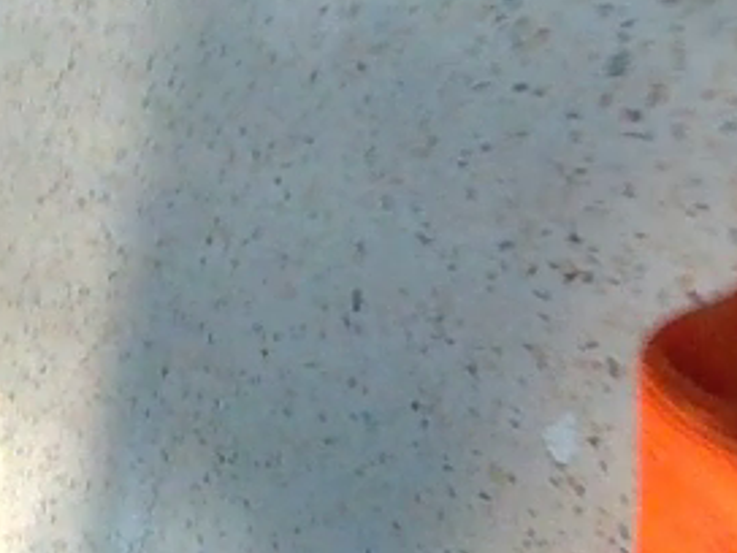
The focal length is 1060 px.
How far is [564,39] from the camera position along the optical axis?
0.203 m

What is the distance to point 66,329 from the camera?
374 millimetres

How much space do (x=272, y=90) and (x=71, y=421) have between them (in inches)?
6.58

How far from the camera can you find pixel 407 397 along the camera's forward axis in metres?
0.241

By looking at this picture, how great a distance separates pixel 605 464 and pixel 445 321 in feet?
0.155

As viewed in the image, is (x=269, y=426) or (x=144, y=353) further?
(x=144, y=353)

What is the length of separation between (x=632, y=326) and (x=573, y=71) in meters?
0.048

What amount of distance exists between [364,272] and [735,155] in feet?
0.309

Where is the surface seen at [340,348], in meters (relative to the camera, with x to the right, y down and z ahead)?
(-0.007, 0.018, 0.258)

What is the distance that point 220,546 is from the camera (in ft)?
1.002

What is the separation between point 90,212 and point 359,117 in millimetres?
140

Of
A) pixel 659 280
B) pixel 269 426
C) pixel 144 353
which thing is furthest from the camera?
pixel 144 353

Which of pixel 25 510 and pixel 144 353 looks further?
pixel 25 510

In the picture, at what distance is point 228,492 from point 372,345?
7.9 cm

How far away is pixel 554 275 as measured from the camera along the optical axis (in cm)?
20.8

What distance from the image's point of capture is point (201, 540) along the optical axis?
0.313m

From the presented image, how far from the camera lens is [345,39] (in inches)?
9.80

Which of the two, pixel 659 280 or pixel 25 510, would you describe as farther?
pixel 25 510

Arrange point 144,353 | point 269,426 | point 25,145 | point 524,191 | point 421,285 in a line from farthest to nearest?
1. point 25,145
2. point 144,353
3. point 269,426
4. point 421,285
5. point 524,191

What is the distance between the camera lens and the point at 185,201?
0.307 m

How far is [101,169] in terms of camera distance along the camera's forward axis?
1.133ft

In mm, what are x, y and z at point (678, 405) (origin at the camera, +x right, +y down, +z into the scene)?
(32, 14, 115)

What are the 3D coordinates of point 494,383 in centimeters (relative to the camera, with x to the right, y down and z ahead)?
(2.5, 2.2, 22.1)
